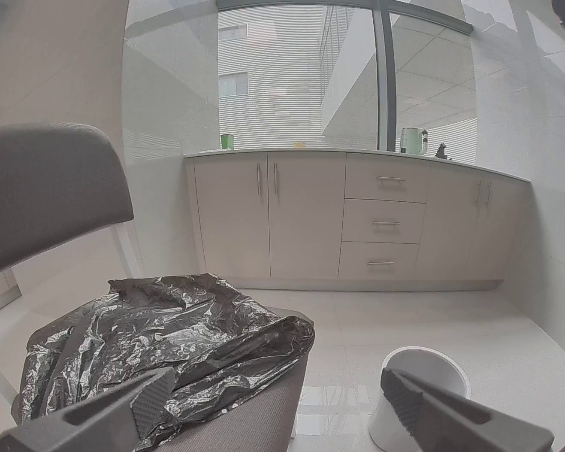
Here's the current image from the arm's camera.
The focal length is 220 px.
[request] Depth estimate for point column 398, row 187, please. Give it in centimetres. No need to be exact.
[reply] 105
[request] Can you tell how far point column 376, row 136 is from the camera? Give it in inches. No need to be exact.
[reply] 61
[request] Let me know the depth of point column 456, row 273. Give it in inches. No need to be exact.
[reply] 45
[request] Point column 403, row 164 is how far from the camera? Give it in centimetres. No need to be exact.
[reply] 102
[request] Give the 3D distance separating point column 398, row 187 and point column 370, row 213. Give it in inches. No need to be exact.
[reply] 8
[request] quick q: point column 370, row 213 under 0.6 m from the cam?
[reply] no
